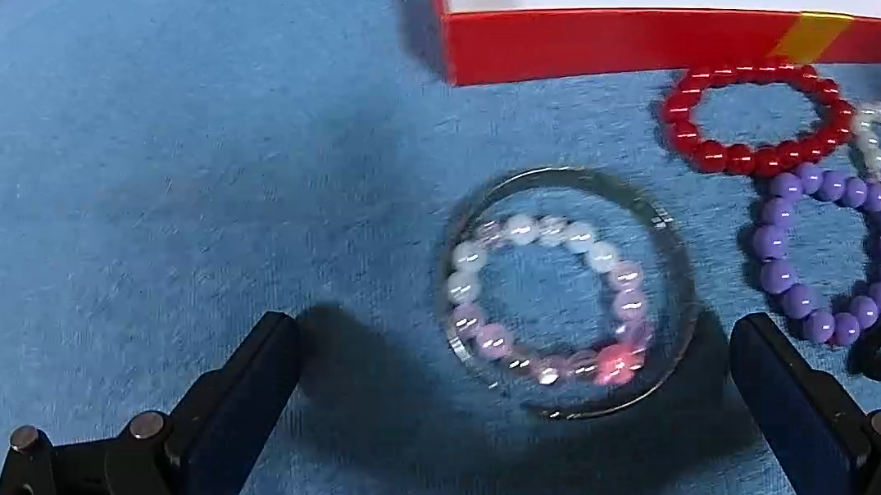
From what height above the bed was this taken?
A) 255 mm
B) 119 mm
B)
